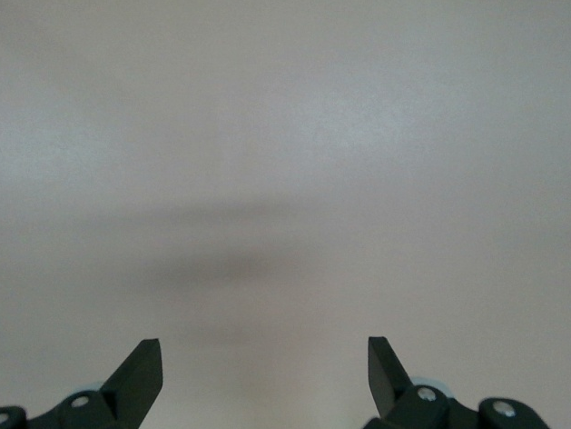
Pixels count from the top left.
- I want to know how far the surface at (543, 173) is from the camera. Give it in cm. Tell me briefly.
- The camera is separated from the surface at (543, 173) by 54.9 cm.
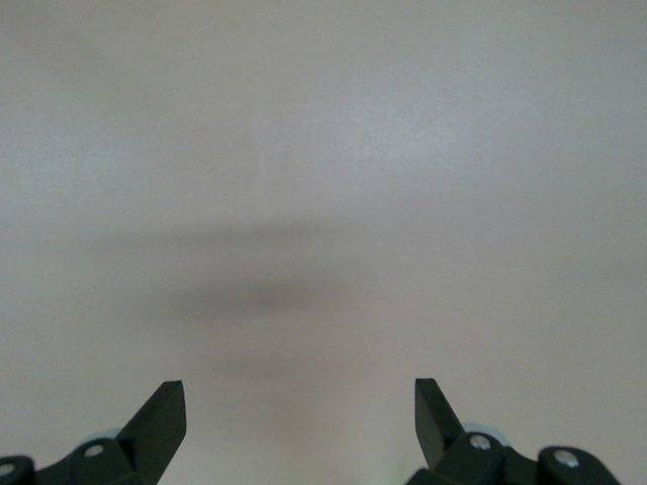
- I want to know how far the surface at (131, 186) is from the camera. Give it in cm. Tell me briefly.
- The camera is separated from the surface at (131, 186) by 57.9 cm.
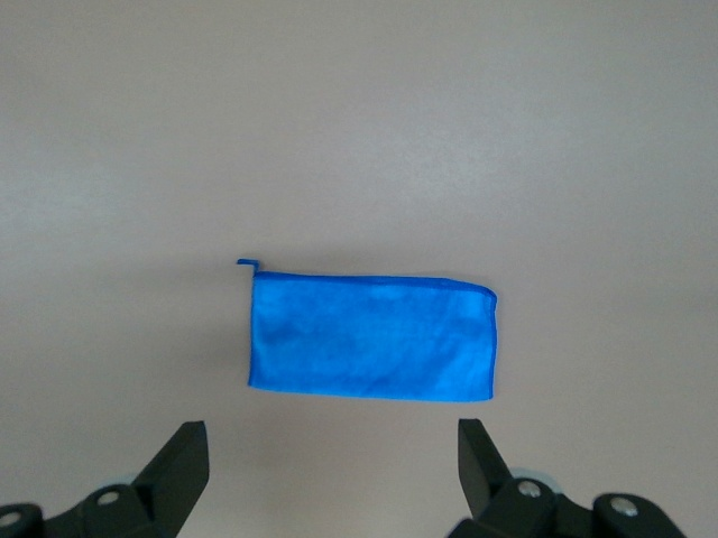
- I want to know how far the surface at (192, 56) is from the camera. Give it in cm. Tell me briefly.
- The camera is separated from the surface at (192, 56) by 49.0 cm.
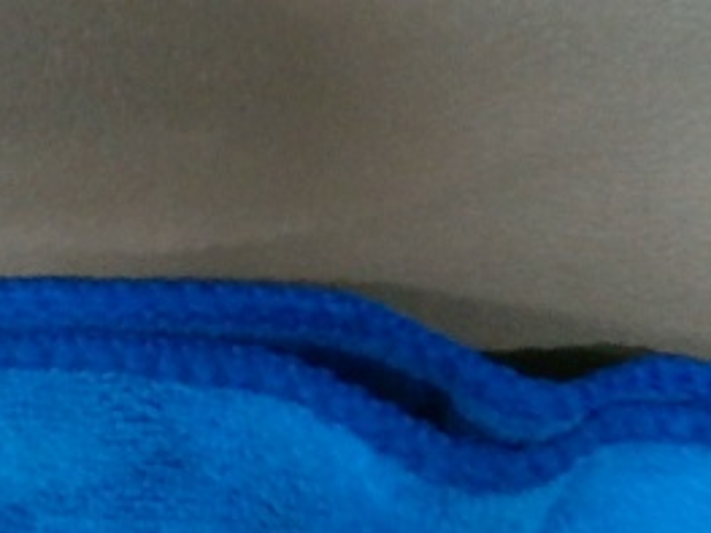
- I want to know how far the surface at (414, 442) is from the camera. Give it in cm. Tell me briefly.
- The camera is separated from the surface at (414, 442) by 12.5 cm.
